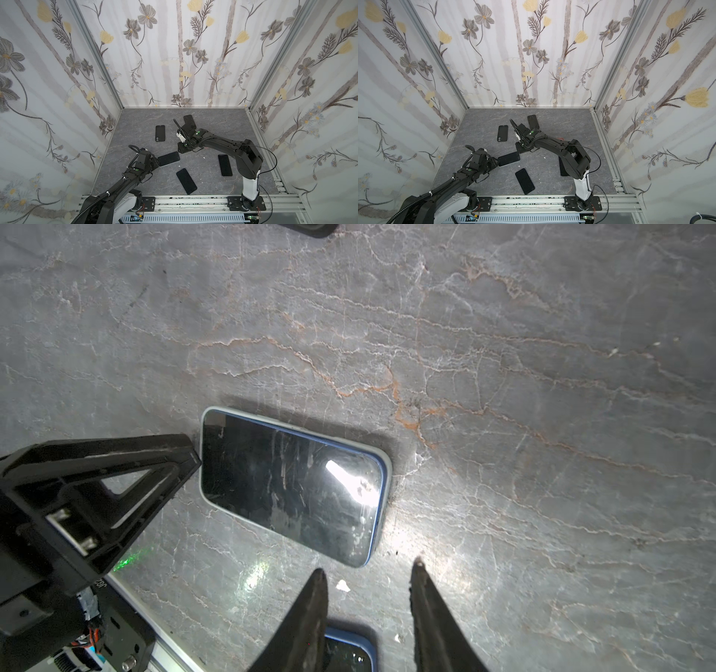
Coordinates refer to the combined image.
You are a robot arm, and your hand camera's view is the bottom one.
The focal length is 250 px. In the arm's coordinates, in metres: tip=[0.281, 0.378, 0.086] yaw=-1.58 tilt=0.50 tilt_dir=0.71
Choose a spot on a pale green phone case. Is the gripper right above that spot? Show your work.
Pale green phone case: at (206, 488)
Spot straight below the gripper: (403, 510)
Error right in the image ≈ -0.155 m
Error up in the image ≈ 0.003 m
Image right, in the arm's axes = (cos(yaw), sin(yaw)) = (cos(-1.58), sin(-1.58)) = (-0.009, -1.000)
Image up, in the arm's axes = (-sin(yaw), cos(yaw)) = (1.000, -0.009)
Move = error right × image right + error up × image up = -0.155 × (-0.009, -1.000) + 0.003 × (1.000, -0.009) = (0.004, 0.155) m
Goal = tip + move = (0.281, 0.378) + (0.004, 0.155) = (0.285, 0.533) m
Distance to move = √(0.004² + 0.155²) = 0.155 m
Lined up (within 0.02 m)? 0.155 ≥ 0.02, so no
